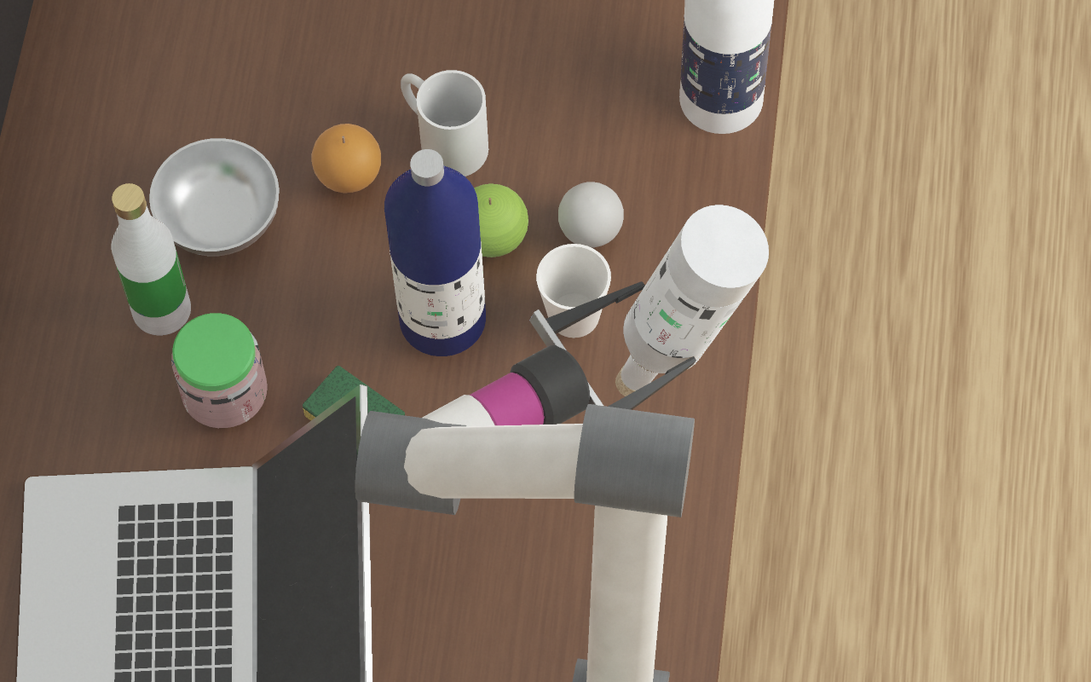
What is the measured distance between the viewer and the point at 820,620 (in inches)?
135.47

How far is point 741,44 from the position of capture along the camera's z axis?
108.51 inches

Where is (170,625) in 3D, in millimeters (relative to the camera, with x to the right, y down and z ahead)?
(-358, 271, 2660)

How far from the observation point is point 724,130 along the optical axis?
290.1 cm

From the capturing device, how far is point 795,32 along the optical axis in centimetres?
382.1

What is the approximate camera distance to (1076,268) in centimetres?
365.3

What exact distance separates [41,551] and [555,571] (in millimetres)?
498

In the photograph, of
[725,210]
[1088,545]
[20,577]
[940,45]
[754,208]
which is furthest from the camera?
[940,45]

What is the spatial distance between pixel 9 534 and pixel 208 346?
0.270m

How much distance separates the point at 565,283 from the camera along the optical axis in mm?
2806

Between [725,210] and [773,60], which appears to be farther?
[773,60]

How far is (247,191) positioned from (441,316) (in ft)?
0.954

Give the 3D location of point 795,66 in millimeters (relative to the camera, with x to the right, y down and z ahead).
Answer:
(341, -373, 3796)

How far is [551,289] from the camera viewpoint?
279.6cm

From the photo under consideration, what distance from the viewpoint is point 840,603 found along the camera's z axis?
3451mm

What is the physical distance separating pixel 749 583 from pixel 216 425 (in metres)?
0.941

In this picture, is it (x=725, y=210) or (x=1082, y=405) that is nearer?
(x=725, y=210)
